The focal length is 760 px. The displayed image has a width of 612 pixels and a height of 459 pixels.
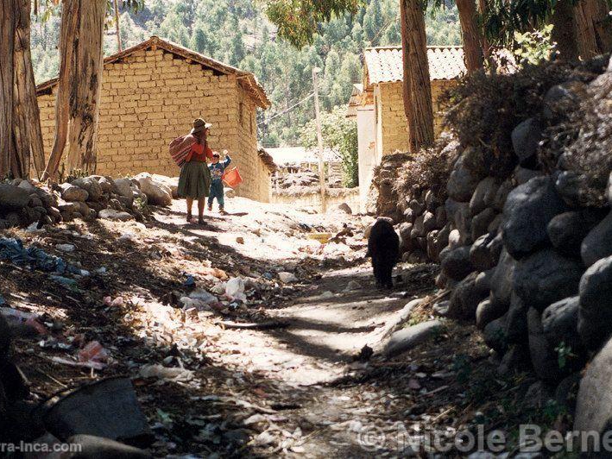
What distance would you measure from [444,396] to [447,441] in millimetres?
579

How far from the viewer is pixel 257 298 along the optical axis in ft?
28.0

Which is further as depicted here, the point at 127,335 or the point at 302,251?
the point at 302,251

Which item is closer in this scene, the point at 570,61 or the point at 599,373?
the point at 599,373

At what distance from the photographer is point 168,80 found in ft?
64.1

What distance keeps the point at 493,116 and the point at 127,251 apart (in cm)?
531

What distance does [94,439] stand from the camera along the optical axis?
3.10 meters

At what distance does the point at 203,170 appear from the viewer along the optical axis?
1246 cm

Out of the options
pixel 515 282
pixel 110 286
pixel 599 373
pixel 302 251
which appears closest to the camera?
pixel 599 373

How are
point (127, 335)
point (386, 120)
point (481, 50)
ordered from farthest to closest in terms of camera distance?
point (386, 120) → point (481, 50) → point (127, 335)

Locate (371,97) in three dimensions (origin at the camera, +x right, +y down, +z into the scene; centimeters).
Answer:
(240, -484, 2768)

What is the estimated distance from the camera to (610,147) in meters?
3.40

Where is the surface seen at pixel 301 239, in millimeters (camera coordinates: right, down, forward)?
(-85, 196, 14946)

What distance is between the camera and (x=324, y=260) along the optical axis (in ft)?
37.4

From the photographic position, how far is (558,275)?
3.77m

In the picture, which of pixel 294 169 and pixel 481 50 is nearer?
pixel 481 50

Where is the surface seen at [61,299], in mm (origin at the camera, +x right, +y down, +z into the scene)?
(-1999, 576, 6211)

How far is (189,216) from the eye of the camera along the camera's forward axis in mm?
12672

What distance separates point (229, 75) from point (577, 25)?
40.1ft

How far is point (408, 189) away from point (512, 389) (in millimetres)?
6454

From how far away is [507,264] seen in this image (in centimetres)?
445

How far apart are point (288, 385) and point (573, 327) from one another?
6.99 feet

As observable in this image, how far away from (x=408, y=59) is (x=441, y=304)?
7.71m
